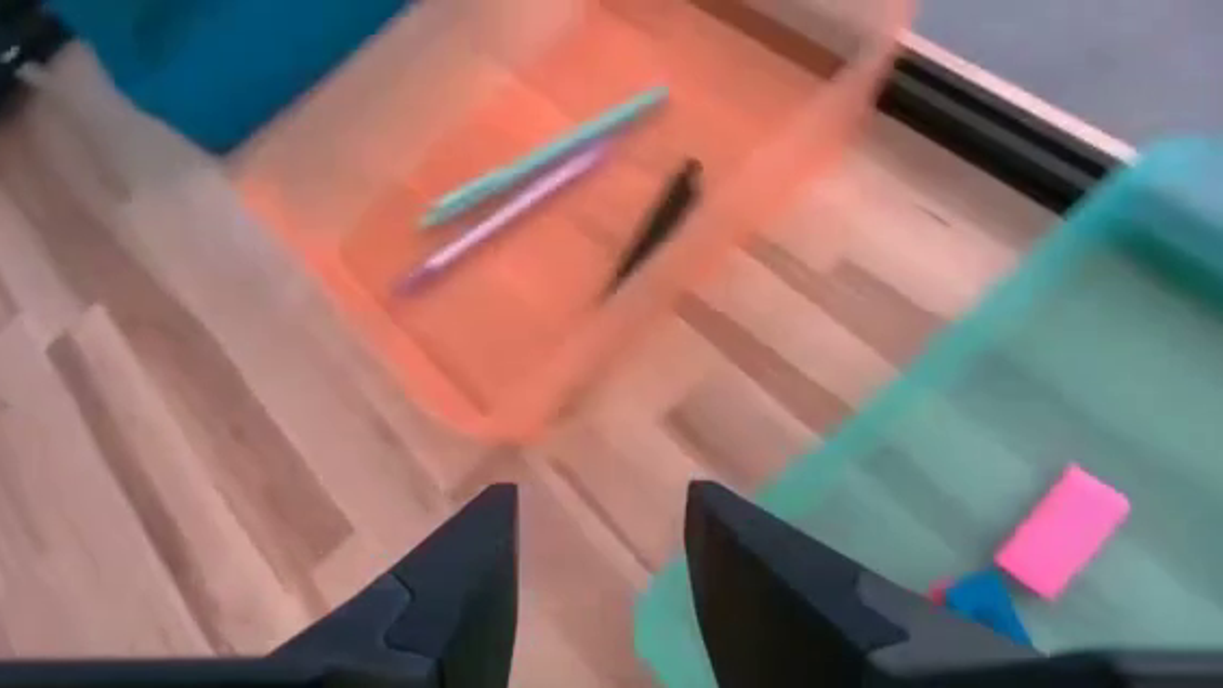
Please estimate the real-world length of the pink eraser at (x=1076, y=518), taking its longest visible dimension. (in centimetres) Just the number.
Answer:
5.0
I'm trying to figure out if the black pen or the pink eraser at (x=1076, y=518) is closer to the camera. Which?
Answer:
pink eraser
